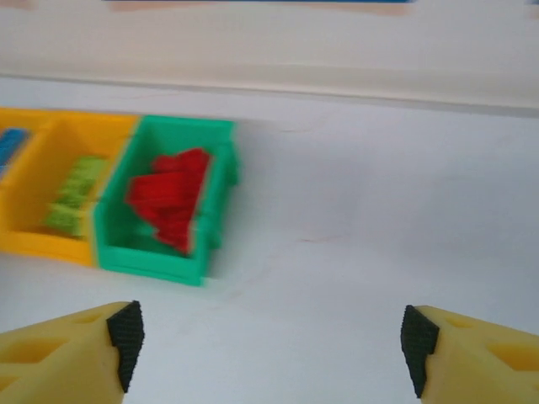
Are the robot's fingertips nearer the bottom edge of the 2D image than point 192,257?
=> yes
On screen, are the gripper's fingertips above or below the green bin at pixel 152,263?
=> below
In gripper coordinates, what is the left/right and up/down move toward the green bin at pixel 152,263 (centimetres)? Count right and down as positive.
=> [-12.2, 13.5]
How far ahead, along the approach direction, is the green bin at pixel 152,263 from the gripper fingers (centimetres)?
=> 20.4
